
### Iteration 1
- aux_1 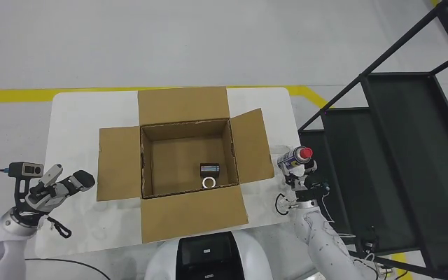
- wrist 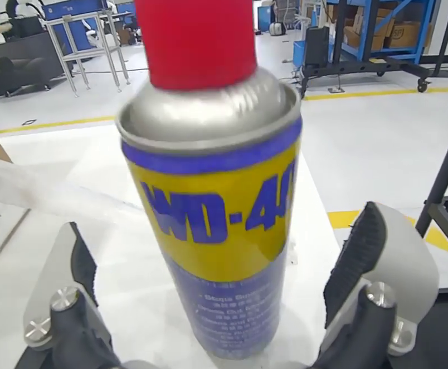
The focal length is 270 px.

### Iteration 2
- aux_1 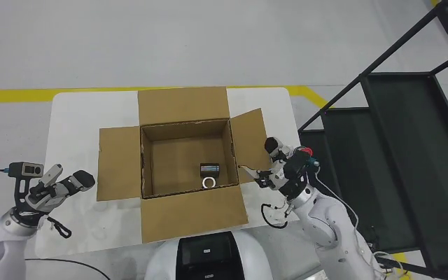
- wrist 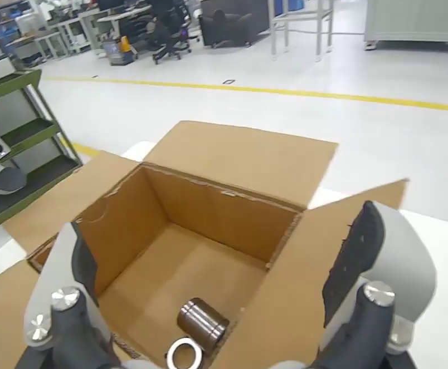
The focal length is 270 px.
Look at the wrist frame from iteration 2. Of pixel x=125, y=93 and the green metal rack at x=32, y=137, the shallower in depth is the green metal rack at x=32, y=137.
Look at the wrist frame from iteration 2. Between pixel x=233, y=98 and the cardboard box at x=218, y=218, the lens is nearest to the cardboard box at x=218, y=218.
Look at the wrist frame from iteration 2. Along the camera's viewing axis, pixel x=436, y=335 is 12.5in out.
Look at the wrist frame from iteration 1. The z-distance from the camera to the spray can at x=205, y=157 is 2.9in.
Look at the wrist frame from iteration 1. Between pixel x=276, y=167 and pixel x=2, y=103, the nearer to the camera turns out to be pixel x=276, y=167.
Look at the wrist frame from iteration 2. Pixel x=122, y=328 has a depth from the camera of 15.9in.
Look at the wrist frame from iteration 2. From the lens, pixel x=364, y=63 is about 110.0in away.
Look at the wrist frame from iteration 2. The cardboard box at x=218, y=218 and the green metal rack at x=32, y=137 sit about 66.4in from each other.
